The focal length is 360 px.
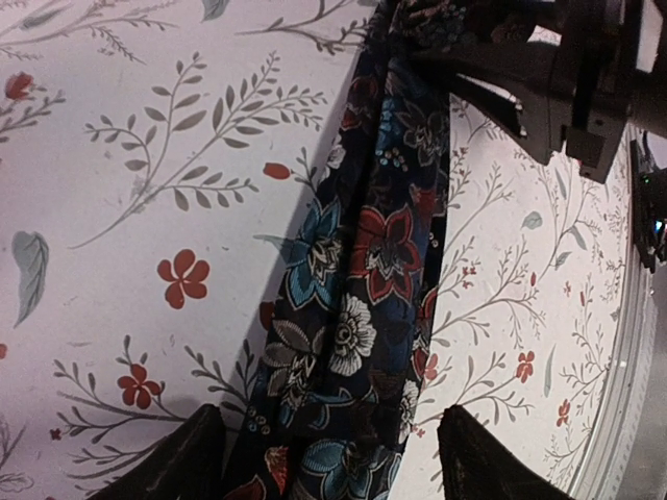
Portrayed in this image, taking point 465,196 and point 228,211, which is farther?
point 465,196

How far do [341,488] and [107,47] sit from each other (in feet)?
0.567

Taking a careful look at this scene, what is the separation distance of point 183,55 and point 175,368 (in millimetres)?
109

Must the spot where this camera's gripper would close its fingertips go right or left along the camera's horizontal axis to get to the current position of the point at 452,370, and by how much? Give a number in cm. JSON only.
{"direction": "right", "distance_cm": 5.2}

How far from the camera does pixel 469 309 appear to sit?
14.9cm

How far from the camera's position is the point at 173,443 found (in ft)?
0.226

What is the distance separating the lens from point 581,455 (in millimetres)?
182

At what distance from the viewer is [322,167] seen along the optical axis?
12.9cm

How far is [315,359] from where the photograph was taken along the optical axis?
10.6 cm

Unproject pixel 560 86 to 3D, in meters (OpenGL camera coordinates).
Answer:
(0.075, 0.052, -0.091)

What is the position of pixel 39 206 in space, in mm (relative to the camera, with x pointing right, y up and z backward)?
(-89, 12, -83)

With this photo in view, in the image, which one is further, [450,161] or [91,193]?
[450,161]

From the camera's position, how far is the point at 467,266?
0.153 m

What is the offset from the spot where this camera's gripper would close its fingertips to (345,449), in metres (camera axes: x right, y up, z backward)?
(0.004, -0.012, -0.005)

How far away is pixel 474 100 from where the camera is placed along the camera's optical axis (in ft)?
0.489

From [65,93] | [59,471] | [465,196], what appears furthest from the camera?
[465,196]

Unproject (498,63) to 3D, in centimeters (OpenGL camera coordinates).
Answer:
(6.2, 6.7, -10.9)

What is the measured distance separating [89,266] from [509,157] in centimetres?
21.0

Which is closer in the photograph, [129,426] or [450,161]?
[129,426]

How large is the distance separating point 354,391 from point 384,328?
2.3cm

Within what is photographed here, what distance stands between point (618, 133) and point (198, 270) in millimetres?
145

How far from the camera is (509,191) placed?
0.180 meters

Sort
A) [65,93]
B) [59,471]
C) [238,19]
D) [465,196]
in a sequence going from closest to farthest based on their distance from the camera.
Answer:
[59,471] → [65,93] → [238,19] → [465,196]

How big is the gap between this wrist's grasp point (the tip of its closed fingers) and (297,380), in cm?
1.7

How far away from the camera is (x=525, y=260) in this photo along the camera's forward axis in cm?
17.5

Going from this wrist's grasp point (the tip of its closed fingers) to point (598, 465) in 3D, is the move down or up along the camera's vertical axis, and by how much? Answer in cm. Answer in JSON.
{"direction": "down", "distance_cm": 12.9}
